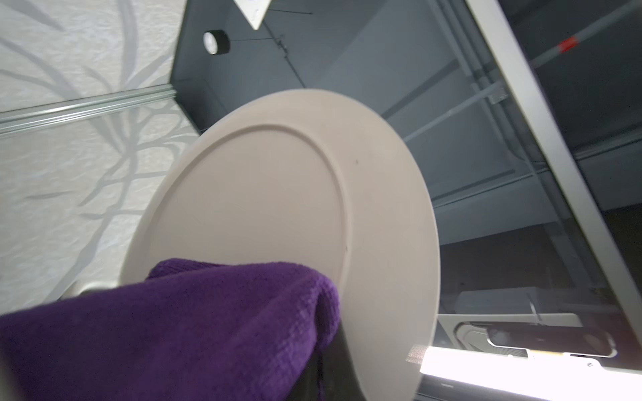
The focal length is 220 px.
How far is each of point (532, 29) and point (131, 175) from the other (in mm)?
2413

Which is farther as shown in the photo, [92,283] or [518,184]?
[518,184]

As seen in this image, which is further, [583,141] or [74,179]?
[583,141]

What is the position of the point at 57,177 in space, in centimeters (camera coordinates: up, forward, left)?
(4.8, 51.8, 60.5)

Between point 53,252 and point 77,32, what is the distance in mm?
425

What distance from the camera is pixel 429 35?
1.77 metres

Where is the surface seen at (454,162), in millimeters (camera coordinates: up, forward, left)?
(300, 1939, -1163)

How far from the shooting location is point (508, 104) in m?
1.45

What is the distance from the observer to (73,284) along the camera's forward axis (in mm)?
484

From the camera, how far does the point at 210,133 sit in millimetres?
193

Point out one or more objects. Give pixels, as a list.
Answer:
- cloth (174,329)

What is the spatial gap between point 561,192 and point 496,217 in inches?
25.87

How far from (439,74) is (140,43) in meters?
2.03

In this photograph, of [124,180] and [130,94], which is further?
[130,94]

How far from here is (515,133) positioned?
150.4 cm

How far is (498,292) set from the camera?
79.70 inches

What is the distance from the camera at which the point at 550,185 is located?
4.912 ft

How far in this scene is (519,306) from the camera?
1.81m
